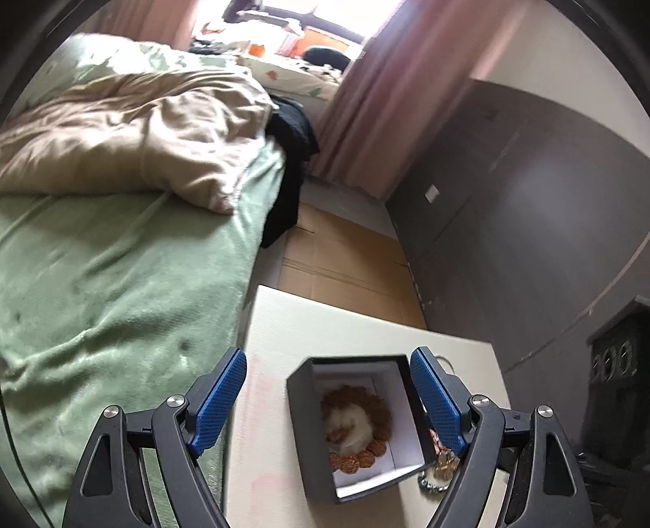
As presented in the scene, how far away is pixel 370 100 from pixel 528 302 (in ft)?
4.25

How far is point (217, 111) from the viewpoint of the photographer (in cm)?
39.9

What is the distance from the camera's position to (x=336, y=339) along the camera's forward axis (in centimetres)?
28.1

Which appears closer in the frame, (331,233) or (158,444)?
(158,444)

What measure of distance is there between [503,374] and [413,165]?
139.4 cm

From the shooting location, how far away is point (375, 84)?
3.493ft

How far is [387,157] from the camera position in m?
1.43

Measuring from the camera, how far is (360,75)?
3.348 ft

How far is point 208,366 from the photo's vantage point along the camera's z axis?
19.9cm

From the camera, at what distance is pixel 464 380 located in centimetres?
32.2

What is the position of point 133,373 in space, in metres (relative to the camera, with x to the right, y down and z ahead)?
(-0.164, 0.078, 0.155)

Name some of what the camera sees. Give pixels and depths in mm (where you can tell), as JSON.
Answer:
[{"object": "pale table", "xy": [325, 329], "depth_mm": 283}, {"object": "brown bead bracelet", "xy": [358, 431]}, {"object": "green sheet", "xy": [102, 284]}, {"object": "floor", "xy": [341, 260], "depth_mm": 1128}, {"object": "beige duvet", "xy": [134, 126]}]

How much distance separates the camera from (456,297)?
0.95m

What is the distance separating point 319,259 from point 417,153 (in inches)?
40.75

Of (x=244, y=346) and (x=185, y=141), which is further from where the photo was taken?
(x=185, y=141)

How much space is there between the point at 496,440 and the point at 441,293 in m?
1.09

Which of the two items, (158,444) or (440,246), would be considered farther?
(440,246)

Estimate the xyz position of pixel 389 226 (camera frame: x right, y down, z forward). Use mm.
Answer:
(410, -361, 1573)
